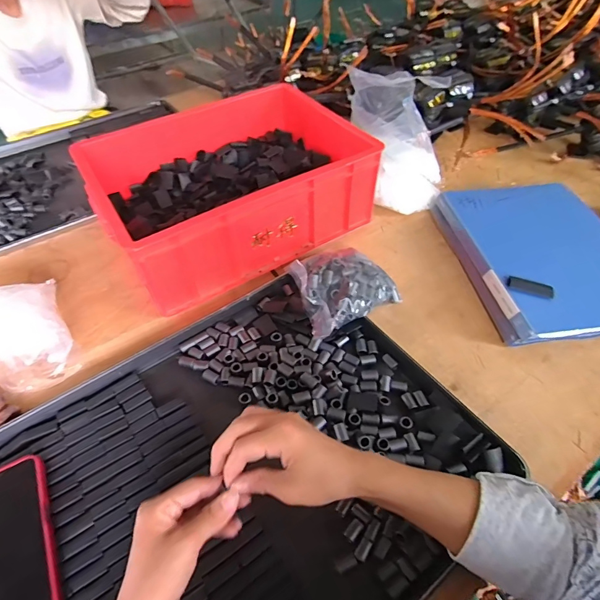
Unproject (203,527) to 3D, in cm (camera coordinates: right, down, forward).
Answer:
(-8.0, 18.9, 32.9)

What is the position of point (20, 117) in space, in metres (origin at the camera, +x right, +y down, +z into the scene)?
(-0.764, -0.497, 1.080)

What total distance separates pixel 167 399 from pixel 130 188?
1.343 feet

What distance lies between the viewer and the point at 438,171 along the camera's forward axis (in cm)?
76.9

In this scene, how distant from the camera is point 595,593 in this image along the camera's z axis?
0.29 meters

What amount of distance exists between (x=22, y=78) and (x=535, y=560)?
1352 mm

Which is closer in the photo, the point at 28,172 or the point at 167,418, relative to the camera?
the point at 167,418

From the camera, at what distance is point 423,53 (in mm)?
965

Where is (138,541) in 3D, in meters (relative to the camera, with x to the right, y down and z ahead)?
(-0.131, 0.196, 0.321)

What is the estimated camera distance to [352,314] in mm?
524

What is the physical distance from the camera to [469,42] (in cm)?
110.2

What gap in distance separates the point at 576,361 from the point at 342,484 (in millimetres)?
375

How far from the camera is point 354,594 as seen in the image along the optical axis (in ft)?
1.16

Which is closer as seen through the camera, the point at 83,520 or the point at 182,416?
the point at 83,520

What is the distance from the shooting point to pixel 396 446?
1.433 ft

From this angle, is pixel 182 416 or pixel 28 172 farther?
pixel 28 172

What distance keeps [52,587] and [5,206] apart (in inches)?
25.93

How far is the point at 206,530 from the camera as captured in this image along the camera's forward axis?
1.077ft

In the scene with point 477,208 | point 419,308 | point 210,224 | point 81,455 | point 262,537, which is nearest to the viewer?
point 262,537

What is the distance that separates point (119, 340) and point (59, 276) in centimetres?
18.2

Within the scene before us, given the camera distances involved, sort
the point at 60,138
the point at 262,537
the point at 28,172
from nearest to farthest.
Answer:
the point at 262,537 < the point at 28,172 < the point at 60,138

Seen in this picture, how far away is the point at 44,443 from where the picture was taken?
44.7cm

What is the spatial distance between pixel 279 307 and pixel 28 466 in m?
0.34
